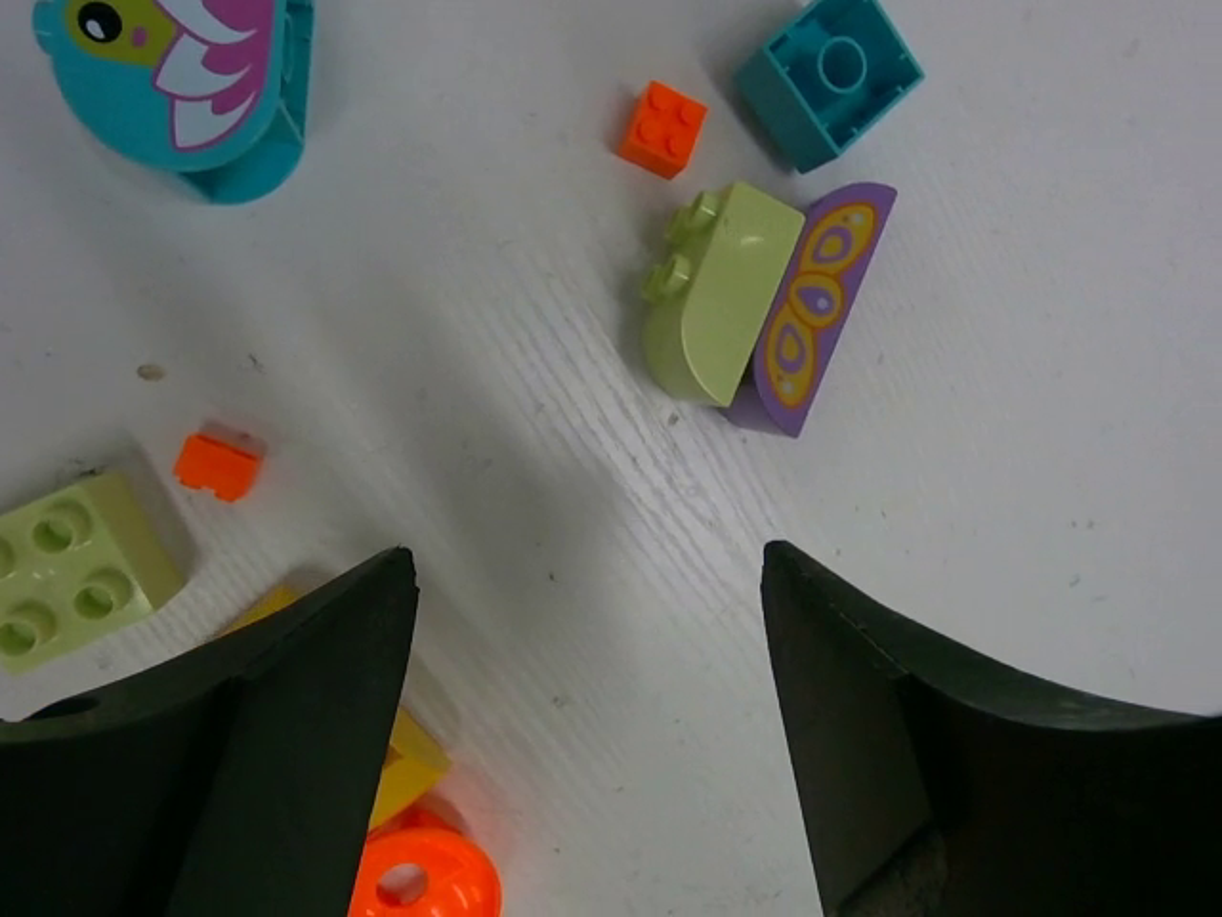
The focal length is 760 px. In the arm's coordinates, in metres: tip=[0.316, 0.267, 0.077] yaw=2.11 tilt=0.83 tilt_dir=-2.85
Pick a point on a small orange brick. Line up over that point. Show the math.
Small orange brick: pixel (659, 128)
Where the gripper would land: (546, 523)
Error right in the picture ≈ 0.026 m
Error up in the picture ≈ 0.096 m
Picture right, in the arm's axes = (cos(yaw), sin(yaw)) = (cos(2.11), sin(2.11)) = (-0.513, 0.858)
Picture up, in the arm's axes = (-sin(yaw), cos(yaw)) = (-0.858, -0.513)
Move = error right · picture right + error up · picture up = 0.026 · (-0.513, 0.858) + 0.096 · (-0.858, -0.513) = (-0.096, -0.027) m
New position = tip + move = (0.316, 0.267) + (-0.096, -0.027) = (0.220, 0.240) m
Distance to move = √((-0.096)² + (-0.027)²) = 0.100 m
Lined up to begin with (within 0.02 m)? 0.100 ≥ 0.02, so no
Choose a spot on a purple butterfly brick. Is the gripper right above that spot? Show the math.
Purple butterfly brick: pixel (818, 308)
Where the gripper would land: (546, 523)
Error right in the picture ≈ 0.059 m
Error up in the picture ≈ 0.052 m
Picture right, in the arm's axes = (cos(yaw), sin(yaw)) = (cos(2.11), sin(2.11)) = (-0.513, 0.858)
Picture up, in the arm's axes = (-sin(yaw), cos(yaw)) = (-0.858, -0.513)
Move = error right · picture right + error up · picture up = 0.059 · (-0.513, 0.858) + 0.052 · (-0.858, -0.513) = (-0.075, 0.024) m
New position = tip + move = (0.316, 0.267) + (-0.075, 0.024) = (0.241, 0.291) m
Distance to move = √((-0.075)² + 0.024²) = 0.079 m
Lined up (within 0.02 m)? 0.079 ≥ 0.02, so no
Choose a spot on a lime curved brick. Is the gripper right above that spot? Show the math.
Lime curved brick: pixel (716, 287)
Where the gripper would land: (546, 523)
Error right in the picture ≈ 0.034 m
Error up in the picture ≈ 0.057 m
Picture right, in the arm's axes = (cos(yaw), sin(yaw)) = (cos(2.11), sin(2.11)) = (-0.513, 0.858)
Picture up, in the arm's axes = (-sin(yaw), cos(yaw)) = (-0.858, -0.513)
Move = error right · picture right + error up · picture up = 0.034 · (-0.513, 0.858) + 0.057 · (-0.858, -0.513) = (-0.066, 0.000) m
New position = tip + move = (0.316, 0.267) + (-0.066, 0.000) = (0.250, 0.267) m
Distance to move = √((-0.066)² + 0.000²) = 0.066 m
Lined up (within 0.02 m)? 0.066 ≥ 0.02, so no
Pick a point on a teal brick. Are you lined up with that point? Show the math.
Teal brick: pixel (831, 77)
Where the gripper would land: (546, 523)
Error right in the picture ≈ 0.072 m
Error up in the picture ≈ 0.112 m
Picture right, in the arm's axes = (cos(yaw), sin(yaw)) = (cos(2.11), sin(2.11)) = (-0.513, 0.858)
Picture up, in the arm's axes = (-sin(yaw), cos(yaw)) = (-0.858, -0.513)
Move = error right · picture right + error up · picture up = 0.072 · (-0.513, 0.858) + 0.112 · (-0.858, -0.513) = (-0.133, 0.004) m
New position = tip + move = (0.316, 0.267) + (-0.133, 0.004) = (0.183, 0.271) m
Distance to move = √((-0.133)² + 0.004²) = 0.133 m
Lined up (within 0.02 m)? 0.133 ≥ 0.02, so no
